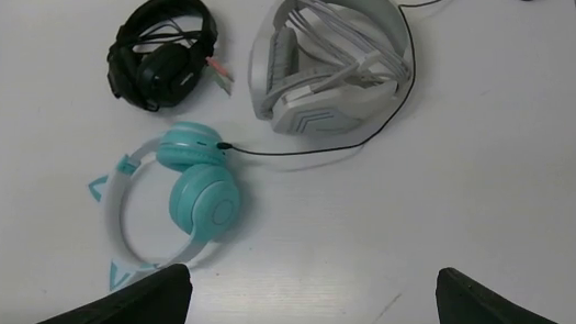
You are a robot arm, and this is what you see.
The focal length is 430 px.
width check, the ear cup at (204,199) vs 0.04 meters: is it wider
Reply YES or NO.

YES

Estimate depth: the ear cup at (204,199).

approximately 0.489 meters

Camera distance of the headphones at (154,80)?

approximately 0.564 meters

